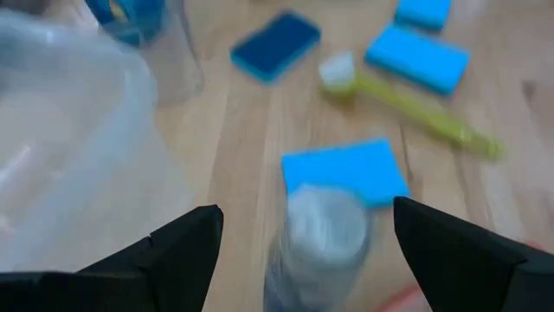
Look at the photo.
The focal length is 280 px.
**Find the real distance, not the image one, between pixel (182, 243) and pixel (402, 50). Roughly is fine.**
34 cm

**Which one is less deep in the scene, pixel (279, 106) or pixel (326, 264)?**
pixel (326, 264)

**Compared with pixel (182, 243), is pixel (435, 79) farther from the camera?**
yes

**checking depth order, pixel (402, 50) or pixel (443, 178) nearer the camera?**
pixel (443, 178)

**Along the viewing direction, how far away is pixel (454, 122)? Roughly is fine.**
28 cm

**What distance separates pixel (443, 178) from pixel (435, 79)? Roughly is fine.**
11 cm

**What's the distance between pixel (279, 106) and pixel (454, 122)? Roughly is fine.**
18 cm

